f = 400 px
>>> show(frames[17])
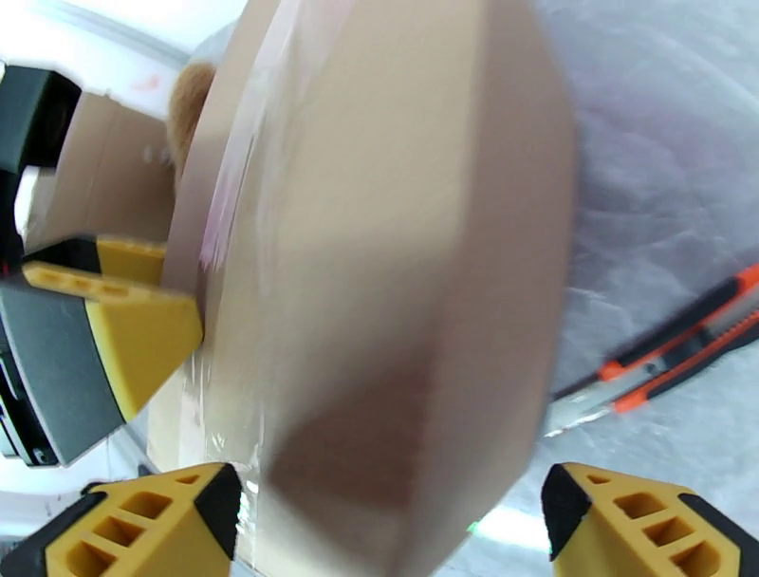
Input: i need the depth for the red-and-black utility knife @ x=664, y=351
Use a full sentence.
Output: Measured from the camera, the red-and-black utility knife @ x=664, y=351 is 16.9 cm away.
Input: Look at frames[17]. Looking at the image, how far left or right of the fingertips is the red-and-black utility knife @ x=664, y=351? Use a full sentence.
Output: Compared with the fingertips, the red-and-black utility knife @ x=664, y=351 sits off to the side by 14.1 cm right.
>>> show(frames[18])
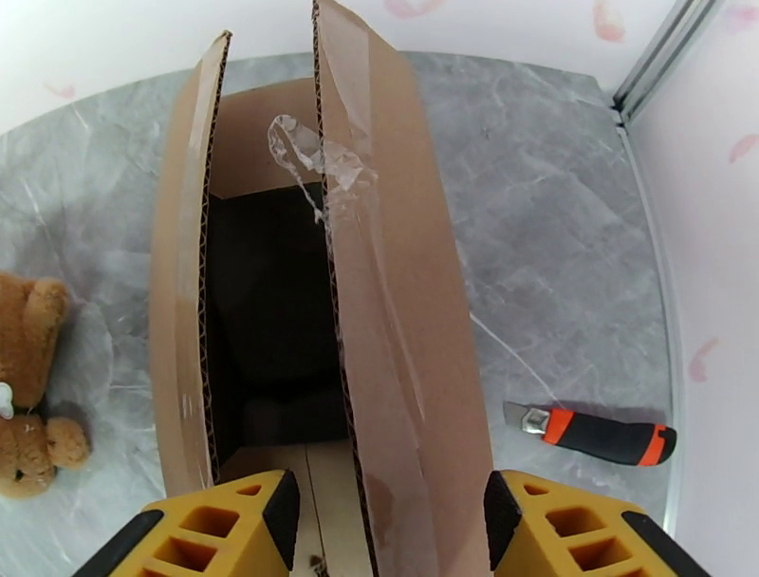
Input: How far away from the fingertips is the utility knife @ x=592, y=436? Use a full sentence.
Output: Measured from the fingertips, the utility knife @ x=592, y=436 is 26.4 cm away.
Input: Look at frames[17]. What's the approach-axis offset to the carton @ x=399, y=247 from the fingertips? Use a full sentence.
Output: For the fingertips to be even with the carton @ x=399, y=247, the arm must advance 1.9 cm.
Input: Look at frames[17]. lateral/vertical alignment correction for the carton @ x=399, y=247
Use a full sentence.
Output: Depth aside, aligning with the carton @ x=399, y=247 needs a move of 0.1 cm left and 5.5 cm up.
